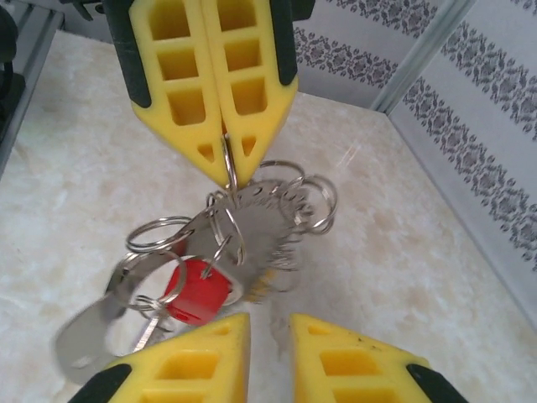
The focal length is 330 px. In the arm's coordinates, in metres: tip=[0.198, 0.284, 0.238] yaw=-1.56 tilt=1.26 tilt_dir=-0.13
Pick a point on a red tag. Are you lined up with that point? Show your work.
Red tag: at (197, 290)
Spot straight below the gripper: below the image
Gap right in the image ≈ -0.018 m
Gap up in the image ≈ 0.027 m
Image right, in the arm's axes = (cos(yaw), sin(yaw)) = (cos(-1.56), sin(-1.56)) = (0.011, -1.000)
Image up, in the arm's axes = (-sin(yaw), cos(yaw)) = (1.000, 0.011)
Move = gap right × image right + gap up × image up = -0.018 × (0.011, -1.000) + 0.027 × (1.000, 0.011) = (0.027, 0.018) m
Goal = tip + move = (0.198, 0.284) + (0.027, 0.018) = (0.225, 0.302) m
Length of the move = √(0.027² + 0.018²) = 0.032 m
Lined up (within 0.02 m)? 0.032 ≥ 0.02, so no
